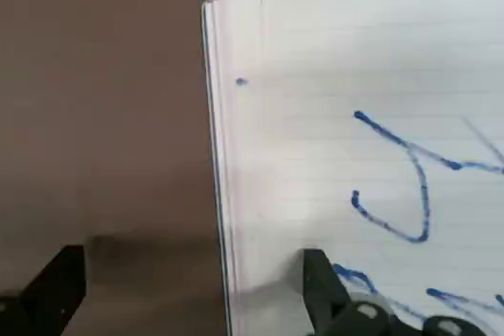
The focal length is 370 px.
[INFO] gripper translation to the notebook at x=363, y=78 (cm): 6.3 to the right; 7.2 up; 1.0 back
